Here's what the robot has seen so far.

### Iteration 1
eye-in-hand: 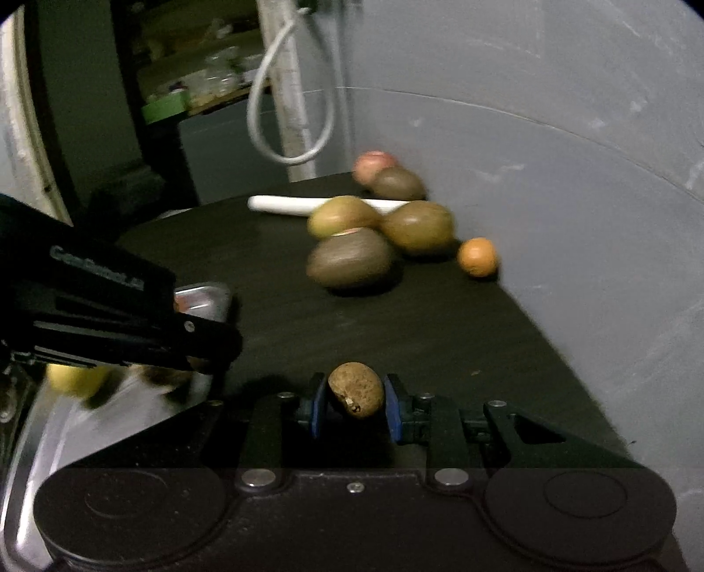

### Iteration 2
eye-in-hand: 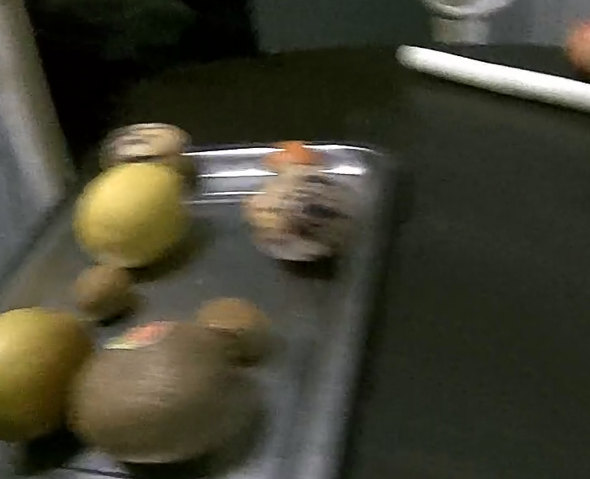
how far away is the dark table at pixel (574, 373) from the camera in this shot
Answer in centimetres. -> Roughly 22.8cm from the viewpoint.
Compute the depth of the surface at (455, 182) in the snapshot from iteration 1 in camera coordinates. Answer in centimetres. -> It's roughly 30.4cm from the lens.
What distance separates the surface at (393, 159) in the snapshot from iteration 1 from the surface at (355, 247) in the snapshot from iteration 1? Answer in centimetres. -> About 23.0cm, straight-line.
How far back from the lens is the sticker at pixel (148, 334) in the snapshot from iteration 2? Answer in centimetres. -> 21.4cm or so.
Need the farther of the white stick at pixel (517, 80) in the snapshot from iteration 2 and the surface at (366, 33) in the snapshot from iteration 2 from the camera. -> The surface at (366, 33) in the snapshot from iteration 2 lies farther out.
